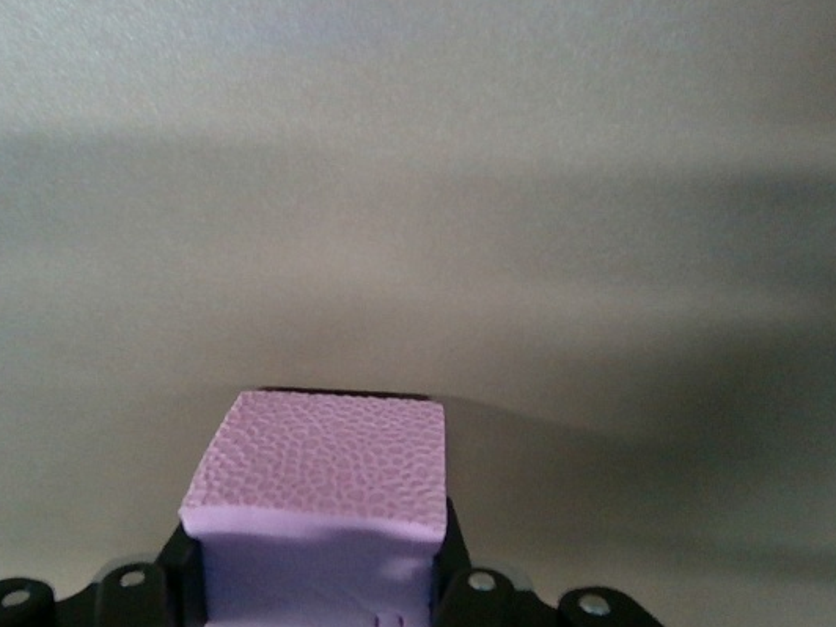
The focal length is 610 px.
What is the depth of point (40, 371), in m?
0.19
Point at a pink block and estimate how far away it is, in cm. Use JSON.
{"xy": [316, 509], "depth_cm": 12.9}
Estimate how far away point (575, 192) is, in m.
0.16
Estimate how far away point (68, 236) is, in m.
0.18
